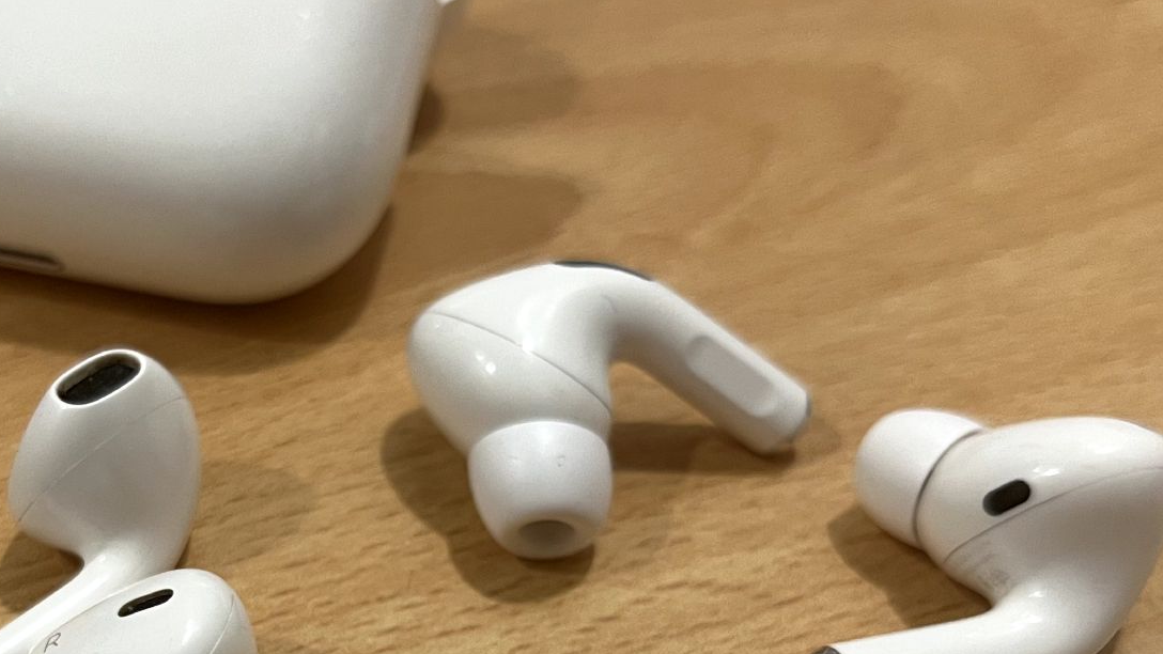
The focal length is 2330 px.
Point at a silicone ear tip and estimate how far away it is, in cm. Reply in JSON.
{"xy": [543, 486], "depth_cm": 18.4}
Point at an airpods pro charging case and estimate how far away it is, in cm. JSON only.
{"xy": [90, 67], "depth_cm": 19.9}
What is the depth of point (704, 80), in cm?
23.6
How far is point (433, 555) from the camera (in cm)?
19.3
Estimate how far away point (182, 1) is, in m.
0.202
